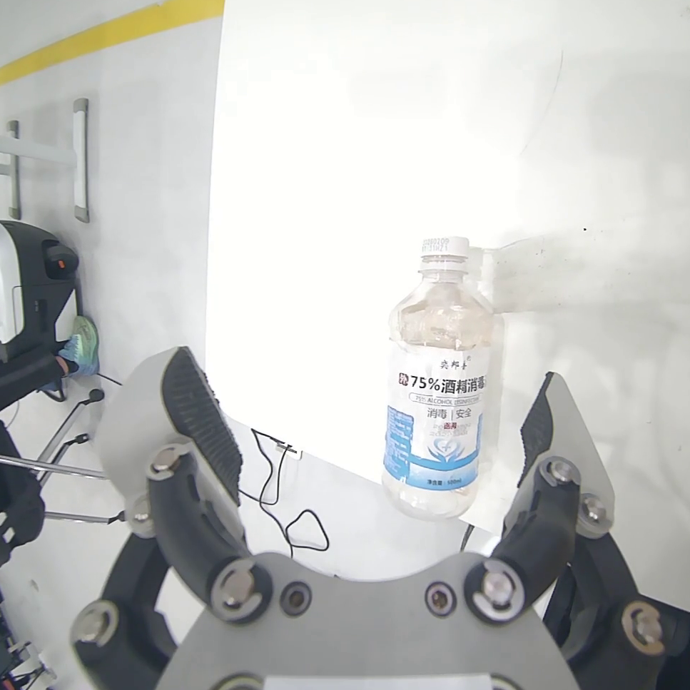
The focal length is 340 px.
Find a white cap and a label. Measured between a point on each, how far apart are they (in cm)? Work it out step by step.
White cap: at (434, 246), depth ≈ 19.8 cm
Label: at (437, 387), depth ≈ 20.2 cm
Offset across the image ≈ 8.2 cm
Depth offset = 20.2 - 19.8 = 0.4 cm
Total distance = sqrt(offset across the image^2 + depth offset^2) = sqrt(8.2^2 + 0.4^2) = 8.2 cm
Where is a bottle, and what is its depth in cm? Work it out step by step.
Position in the image: (440, 327)
Edge pixels: (431, 519), (445, 237)
Span in pixels = sqrt((445 - 431)^2 + (519 - 237)^2) = 282 px
Actual span ≈ 17.4 cm
Distance = focal length * actual span / span in pixels = 340 * 17.4 / 282 = 21.0 cm
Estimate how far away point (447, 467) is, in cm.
21.1
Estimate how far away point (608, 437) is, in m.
0.219
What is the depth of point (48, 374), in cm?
140.3
